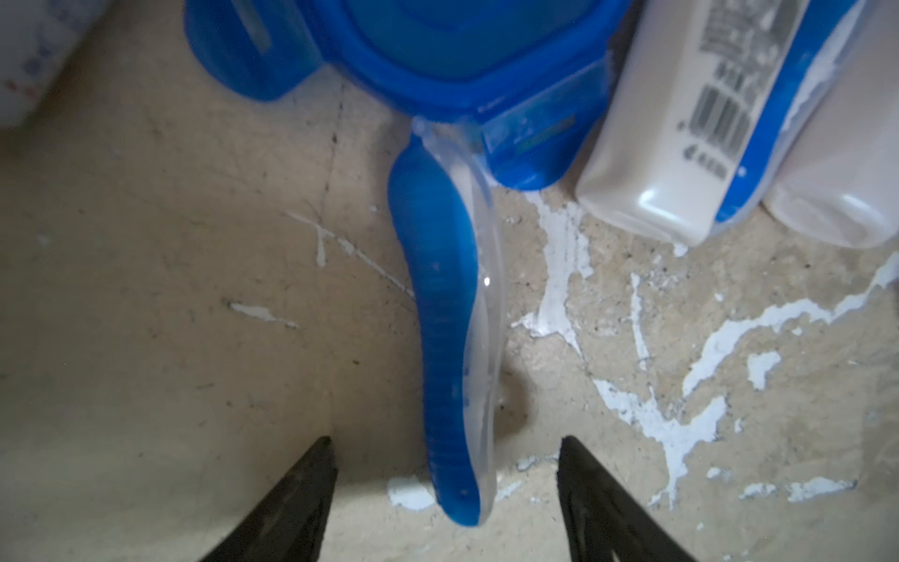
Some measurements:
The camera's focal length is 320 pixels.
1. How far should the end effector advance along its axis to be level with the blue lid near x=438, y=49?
Estimated 2 cm.
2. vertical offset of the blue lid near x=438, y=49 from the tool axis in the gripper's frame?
You'd move 10 cm up.
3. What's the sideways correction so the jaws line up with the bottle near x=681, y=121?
Around 5 cm to the right.
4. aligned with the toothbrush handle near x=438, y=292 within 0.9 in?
no
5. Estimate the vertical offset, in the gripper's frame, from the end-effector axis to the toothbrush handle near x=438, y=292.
Shift 5 cm up.
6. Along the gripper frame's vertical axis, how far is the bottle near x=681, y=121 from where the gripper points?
Shift 9 cm up.
